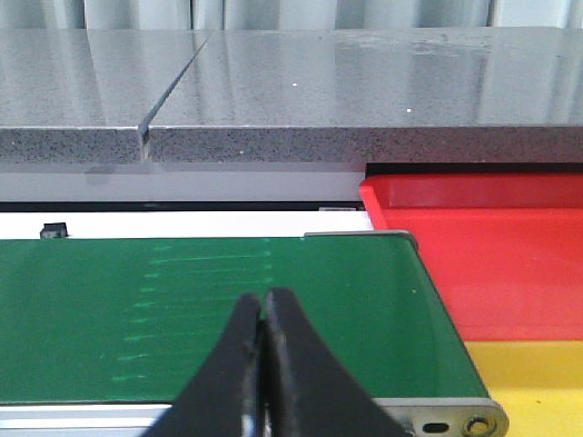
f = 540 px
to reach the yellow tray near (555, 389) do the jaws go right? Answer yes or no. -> yes
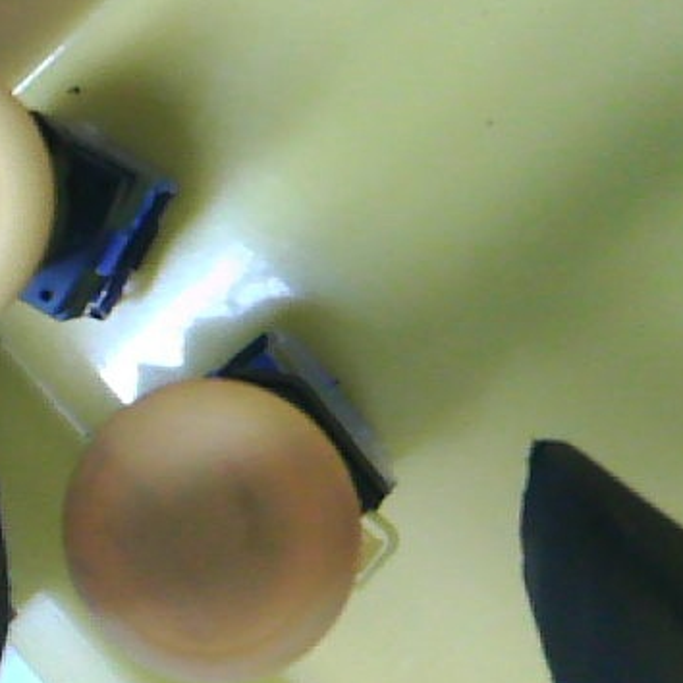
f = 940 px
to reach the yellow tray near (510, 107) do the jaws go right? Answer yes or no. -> yes
